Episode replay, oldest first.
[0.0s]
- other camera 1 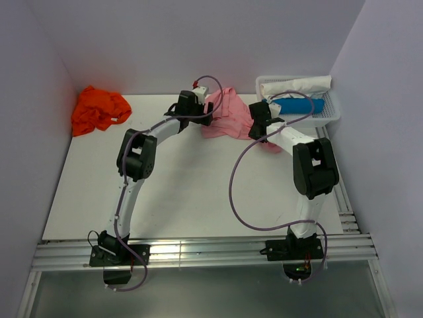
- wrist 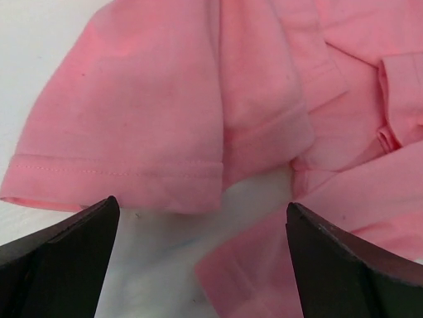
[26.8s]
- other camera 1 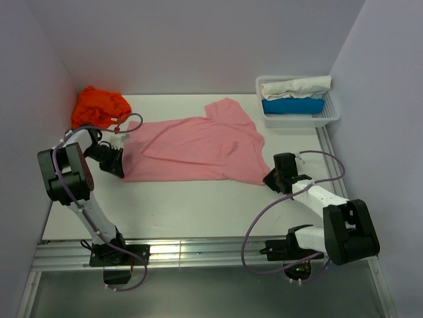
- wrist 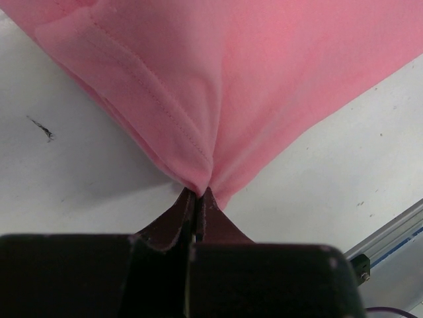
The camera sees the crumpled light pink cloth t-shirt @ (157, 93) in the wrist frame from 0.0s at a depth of 6.2 inches.
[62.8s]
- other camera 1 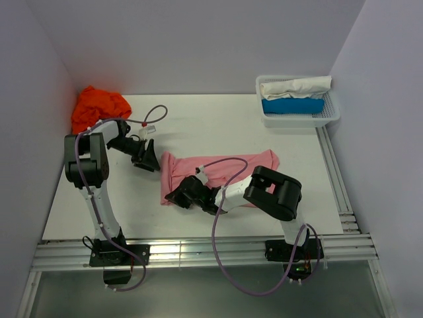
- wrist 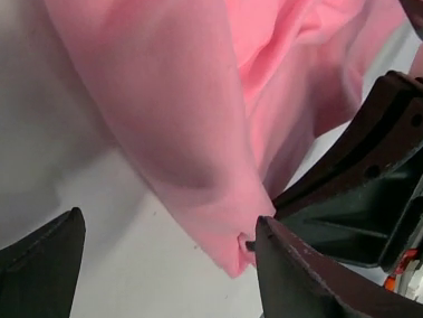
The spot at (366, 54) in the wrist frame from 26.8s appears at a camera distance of 6.5 inches.
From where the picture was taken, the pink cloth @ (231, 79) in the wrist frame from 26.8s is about 5.4 inches away.
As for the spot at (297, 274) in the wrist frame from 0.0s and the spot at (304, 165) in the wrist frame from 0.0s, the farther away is the spot at (304, 165) in the wrist frame from 0.0s.
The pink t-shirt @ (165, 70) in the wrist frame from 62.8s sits 4.7 inches from the camera.
